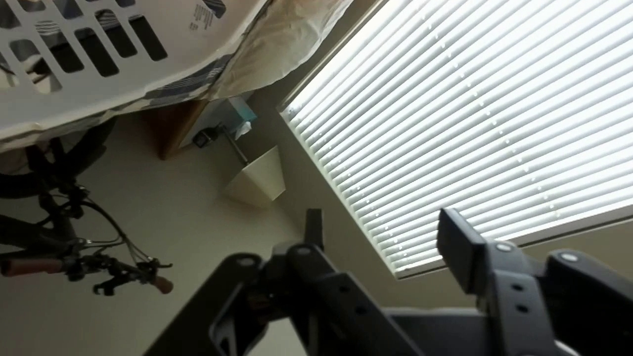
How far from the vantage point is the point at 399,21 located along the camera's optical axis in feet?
4.332

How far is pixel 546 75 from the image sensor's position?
118.5cm

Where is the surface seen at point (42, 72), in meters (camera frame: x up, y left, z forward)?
(0.118, 0.303, 0.398)

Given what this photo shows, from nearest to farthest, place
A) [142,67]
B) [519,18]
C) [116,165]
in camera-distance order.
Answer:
[142,67]
[519,18]
[116,165]

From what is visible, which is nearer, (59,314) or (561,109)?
(561,109)

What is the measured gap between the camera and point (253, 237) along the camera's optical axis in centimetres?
195.8

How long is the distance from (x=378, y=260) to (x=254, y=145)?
95.5 centimetres

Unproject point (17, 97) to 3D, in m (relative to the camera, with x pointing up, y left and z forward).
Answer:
(0.084, 0.308, 0.370)

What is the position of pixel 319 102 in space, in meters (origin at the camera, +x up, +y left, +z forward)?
(0.364, -0.001, 1.691)

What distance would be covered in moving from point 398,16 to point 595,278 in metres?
1.373

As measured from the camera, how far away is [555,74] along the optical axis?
117.2 cm

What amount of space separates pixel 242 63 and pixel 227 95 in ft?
0.563

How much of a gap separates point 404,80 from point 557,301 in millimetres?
1410

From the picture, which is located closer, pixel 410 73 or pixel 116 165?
pixel 410 73

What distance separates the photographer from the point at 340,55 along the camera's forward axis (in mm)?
1510

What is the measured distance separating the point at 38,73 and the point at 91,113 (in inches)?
2.52

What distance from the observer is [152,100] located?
3.454 feet

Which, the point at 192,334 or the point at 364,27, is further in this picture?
the point at 364,27

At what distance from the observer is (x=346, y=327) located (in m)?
0.082

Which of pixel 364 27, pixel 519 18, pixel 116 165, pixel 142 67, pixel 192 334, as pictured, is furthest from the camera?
pixel 116 165

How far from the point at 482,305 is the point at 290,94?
167.7 centimetres

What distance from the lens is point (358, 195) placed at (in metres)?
1.894

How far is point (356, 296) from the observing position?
0.093 m
